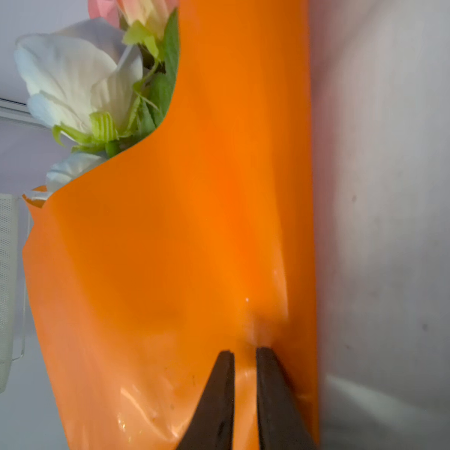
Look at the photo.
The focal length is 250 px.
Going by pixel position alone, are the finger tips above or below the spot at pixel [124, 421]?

above

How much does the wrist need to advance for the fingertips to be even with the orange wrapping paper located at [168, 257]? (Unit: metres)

0.041m

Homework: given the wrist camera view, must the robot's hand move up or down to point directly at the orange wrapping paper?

up

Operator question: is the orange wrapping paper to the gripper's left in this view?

yep

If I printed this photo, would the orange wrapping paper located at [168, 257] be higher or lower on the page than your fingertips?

higher

